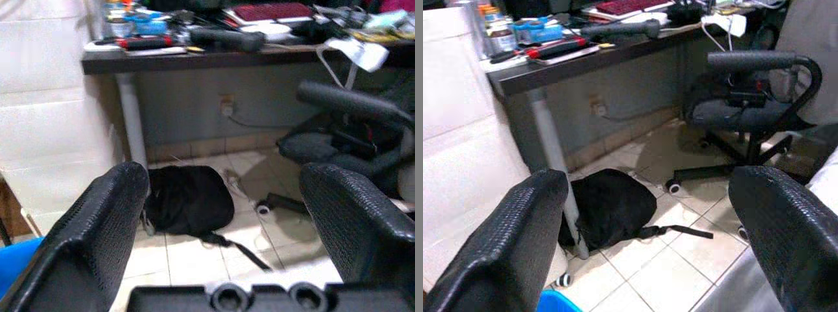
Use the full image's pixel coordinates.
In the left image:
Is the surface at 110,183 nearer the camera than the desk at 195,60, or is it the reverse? the surface at 110,183
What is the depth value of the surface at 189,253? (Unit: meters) The camera is 0.914 meters from the surface at 189,253.
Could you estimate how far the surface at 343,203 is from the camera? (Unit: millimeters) Estimated at 74 millimeters.
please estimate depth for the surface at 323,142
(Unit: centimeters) Its depth is about 73.3 centimeters.
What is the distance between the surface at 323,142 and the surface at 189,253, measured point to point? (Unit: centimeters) Roughly 57.2 centimeters in a straight line.
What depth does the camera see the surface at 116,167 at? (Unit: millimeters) It's about 91 millimeters away.
